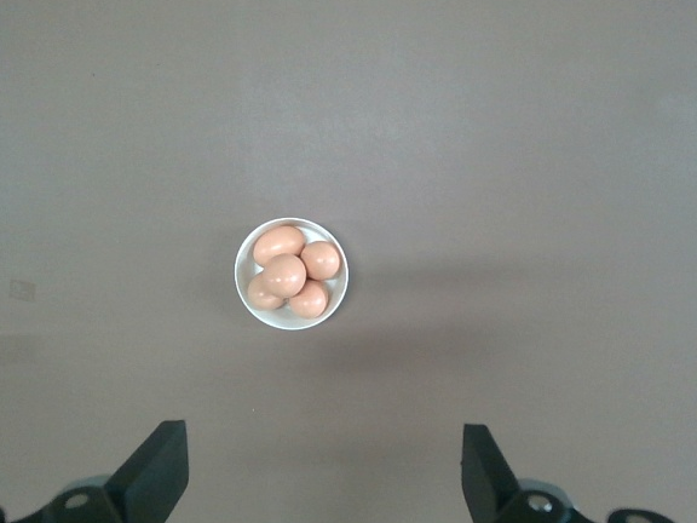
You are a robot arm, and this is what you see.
The estimated depth of the spot at (421, 203) from the camera is 521 millimetres.
The scene depth at the spot at (395, 458) is 562 millimetres.
From the viewpoint of this photo, the spot at (381, 304) is 538 millimetres away.
